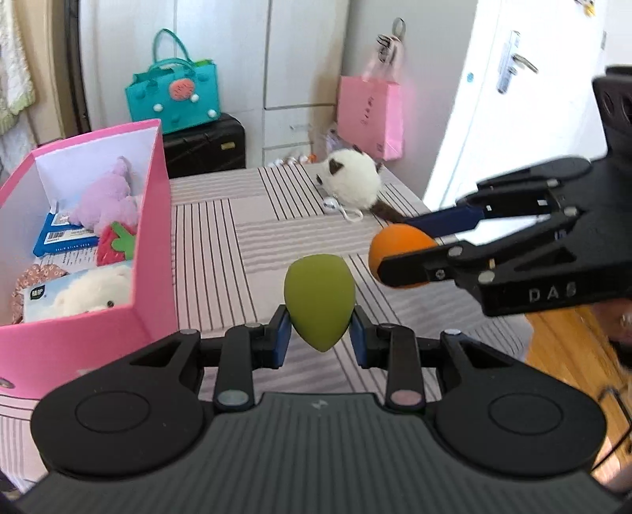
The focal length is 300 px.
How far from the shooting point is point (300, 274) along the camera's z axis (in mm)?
146

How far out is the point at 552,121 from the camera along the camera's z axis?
0.82 metres

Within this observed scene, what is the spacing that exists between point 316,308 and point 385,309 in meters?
0.15

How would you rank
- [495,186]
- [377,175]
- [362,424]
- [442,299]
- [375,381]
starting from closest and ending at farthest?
[362,424] → [495,186] → [375,381] → [442,299] → [377,175]

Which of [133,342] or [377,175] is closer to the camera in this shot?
[133,342]

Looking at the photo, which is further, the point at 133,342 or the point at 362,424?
the point at 133,342

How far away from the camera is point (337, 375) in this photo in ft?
0.70

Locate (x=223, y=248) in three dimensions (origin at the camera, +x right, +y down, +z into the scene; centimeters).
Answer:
(-9.9, 0.4, 30.1)

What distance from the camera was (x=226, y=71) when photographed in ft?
2.95

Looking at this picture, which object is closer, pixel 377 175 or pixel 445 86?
pixel 377 175

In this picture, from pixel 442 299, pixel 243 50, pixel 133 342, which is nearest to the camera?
pixel 133 342

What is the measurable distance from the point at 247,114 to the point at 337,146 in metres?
0.40

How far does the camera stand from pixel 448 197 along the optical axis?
35.78 inches

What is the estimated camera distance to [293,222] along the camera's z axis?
34.7 centimetres

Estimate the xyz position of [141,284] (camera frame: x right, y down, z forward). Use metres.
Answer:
(-0.095, 0.022, 0.139)

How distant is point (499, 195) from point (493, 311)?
0.09 metres

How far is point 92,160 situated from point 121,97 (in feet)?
2.39

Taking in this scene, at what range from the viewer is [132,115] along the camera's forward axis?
68.2 cm

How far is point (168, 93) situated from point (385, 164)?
759mm

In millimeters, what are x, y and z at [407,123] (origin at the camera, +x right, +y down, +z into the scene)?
(286, -383, 849)

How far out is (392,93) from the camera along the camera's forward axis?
2.578 ft

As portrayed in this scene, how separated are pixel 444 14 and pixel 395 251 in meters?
0.83

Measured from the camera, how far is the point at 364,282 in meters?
0.29
